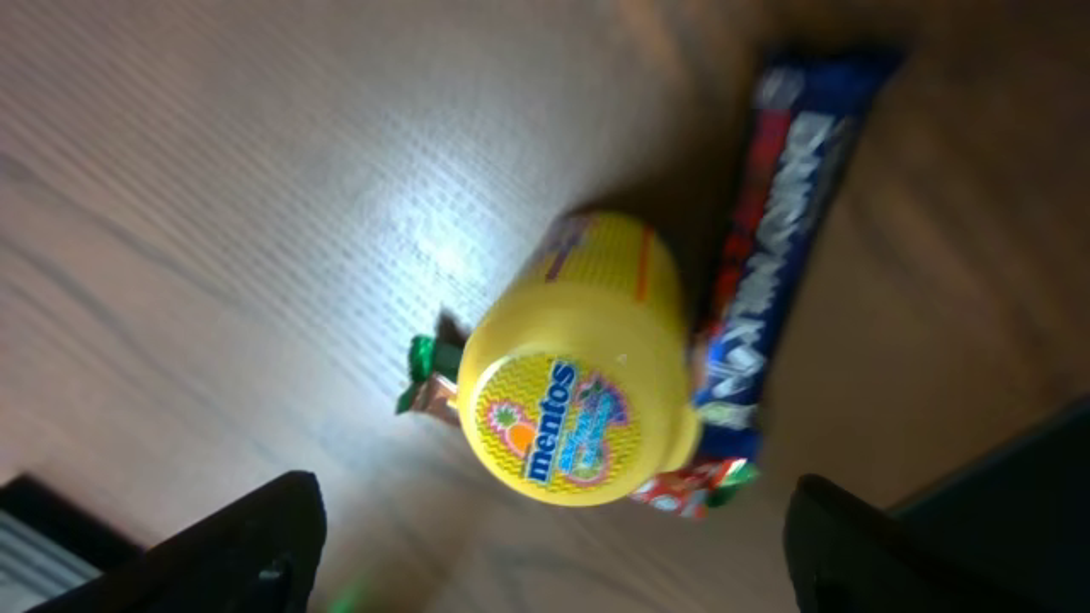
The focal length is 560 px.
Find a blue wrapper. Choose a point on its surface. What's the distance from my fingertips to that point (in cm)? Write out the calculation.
Where the fingertips would meet: at (543, 502), depth ≈ 9.5 cm
Blue wrapper: at (814, 91), depth ≈ 15.4 cm
Forward = object depth - fingertip depth = 15.4 - 9.5 = 5.9 cm
Right of the fingertips ≈ 7.5 cm
Down from the fingertips ≈ -9.4 cm
Distance = √(forward² + right² + down²) = √(5.9² + 7.5² + (-9.4)²) = 13.4 cm
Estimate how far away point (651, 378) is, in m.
0.122
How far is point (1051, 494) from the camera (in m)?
0.186
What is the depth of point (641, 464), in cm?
12.5
